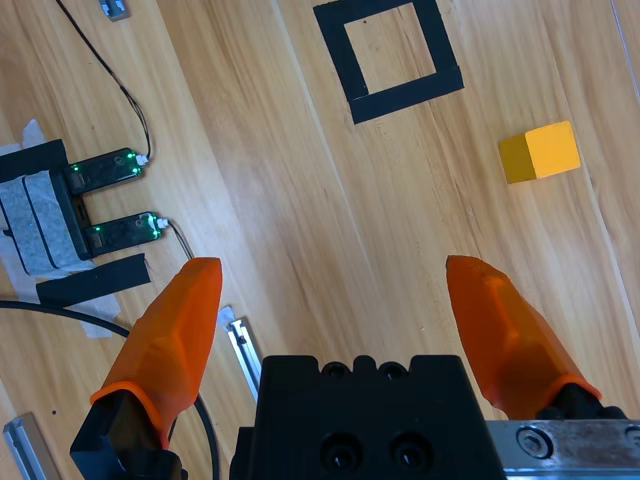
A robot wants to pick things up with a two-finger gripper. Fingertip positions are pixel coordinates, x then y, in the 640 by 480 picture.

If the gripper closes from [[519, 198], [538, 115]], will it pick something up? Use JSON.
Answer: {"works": true}

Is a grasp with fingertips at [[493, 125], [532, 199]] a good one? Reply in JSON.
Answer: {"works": true}

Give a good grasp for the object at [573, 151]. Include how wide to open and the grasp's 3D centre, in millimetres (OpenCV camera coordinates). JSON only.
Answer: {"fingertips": [[514, 116], [543, 195]], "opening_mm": 72, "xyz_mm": [181, -79, 336]}

